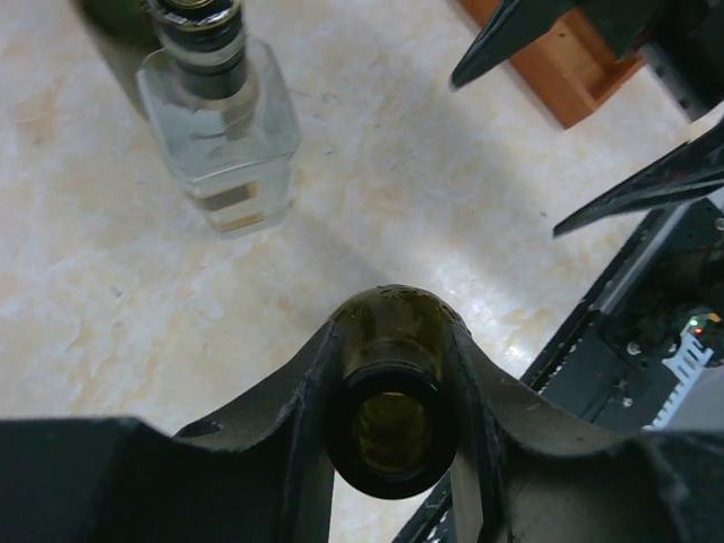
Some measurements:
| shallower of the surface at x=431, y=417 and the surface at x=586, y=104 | the surface at x=431, y=417 |
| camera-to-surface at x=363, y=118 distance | 449 mm |
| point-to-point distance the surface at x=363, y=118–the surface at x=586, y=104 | 208 mm |
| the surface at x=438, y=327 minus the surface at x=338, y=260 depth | -292 mm |
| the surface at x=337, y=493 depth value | 416 mm |
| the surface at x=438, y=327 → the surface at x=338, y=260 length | 296 mm |
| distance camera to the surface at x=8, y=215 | 393 mm |
